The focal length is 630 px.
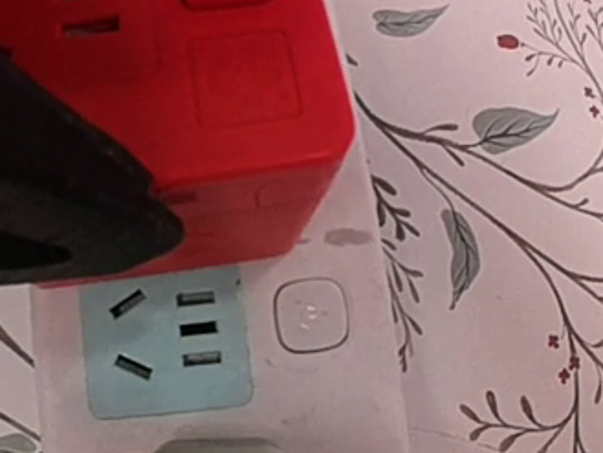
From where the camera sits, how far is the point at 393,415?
12.7 cm

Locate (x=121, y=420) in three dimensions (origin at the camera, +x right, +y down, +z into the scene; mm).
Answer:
(-35, 39, 118)

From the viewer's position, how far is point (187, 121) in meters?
0.074

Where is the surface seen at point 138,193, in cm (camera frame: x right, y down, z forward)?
(-1.8, -0.4, 6.7)

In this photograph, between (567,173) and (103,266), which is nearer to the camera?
(103,266)

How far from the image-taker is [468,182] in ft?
0.579

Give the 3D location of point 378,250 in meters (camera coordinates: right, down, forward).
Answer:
(0.017, 0.005, 0.135)

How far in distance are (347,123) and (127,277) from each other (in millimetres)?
64

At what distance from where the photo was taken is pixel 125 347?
0.121 m

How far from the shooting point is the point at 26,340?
0.148 metres

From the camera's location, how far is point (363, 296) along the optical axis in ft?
0.432

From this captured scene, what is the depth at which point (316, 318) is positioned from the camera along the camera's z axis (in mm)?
128

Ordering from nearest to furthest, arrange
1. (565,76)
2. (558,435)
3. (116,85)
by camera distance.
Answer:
(116,85) → (558,435) → (565,76)

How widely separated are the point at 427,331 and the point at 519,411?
0.036 m

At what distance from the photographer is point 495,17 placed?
19.2 cm

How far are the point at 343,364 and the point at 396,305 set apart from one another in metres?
0.041

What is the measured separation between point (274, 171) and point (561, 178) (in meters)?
0.135

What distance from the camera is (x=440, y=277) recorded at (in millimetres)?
169

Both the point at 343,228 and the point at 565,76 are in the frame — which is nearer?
the point at 343,228

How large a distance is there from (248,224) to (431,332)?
8.7cm

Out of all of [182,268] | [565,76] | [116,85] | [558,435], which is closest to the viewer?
[116,85]

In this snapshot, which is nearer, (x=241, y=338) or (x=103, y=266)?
(x=103, y=266)

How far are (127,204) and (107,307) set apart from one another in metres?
0.065
